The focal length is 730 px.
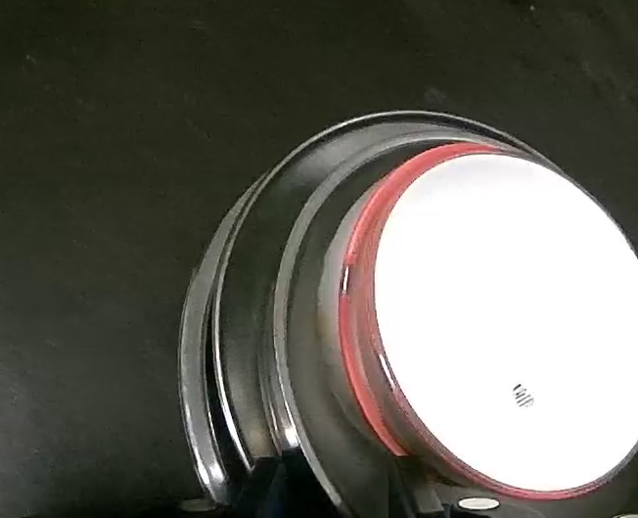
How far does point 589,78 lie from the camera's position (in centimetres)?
33.8

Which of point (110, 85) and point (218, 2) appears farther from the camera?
point (218, 2)

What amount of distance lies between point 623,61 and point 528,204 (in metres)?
0.23

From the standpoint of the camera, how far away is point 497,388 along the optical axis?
0.15 metres

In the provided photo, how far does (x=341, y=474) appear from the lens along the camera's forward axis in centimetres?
14.3

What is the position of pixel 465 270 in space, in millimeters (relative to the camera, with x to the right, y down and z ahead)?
(33, 2, 161)

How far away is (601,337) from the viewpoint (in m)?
0.17

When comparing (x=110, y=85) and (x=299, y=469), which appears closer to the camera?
(x=299, y=469)

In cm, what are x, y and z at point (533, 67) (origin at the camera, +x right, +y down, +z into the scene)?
(9.8, -9.0, 32.2)

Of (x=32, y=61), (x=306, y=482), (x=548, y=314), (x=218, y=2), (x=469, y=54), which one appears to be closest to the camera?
(x=306, y=482)

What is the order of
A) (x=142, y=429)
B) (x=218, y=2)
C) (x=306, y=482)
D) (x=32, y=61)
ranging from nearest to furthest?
(x=306, y=482) < (x=142, y=429) < (x=32, y=61) < (x=218, y=2)

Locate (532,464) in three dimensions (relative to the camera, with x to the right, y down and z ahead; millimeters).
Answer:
(45, 43, 145)

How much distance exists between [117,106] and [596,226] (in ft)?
0.49

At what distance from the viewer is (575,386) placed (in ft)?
0.52

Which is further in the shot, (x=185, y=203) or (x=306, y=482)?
(x=185, y=203)

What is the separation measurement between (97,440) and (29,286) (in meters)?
0.05

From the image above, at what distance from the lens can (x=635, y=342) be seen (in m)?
0.17

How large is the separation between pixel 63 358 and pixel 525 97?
0.22m

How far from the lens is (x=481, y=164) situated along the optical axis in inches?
6.84

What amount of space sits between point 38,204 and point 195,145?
0.181 feet

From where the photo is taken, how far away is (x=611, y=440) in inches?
6.03

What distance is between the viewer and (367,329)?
14.8cm

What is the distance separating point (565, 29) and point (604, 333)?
232 mm
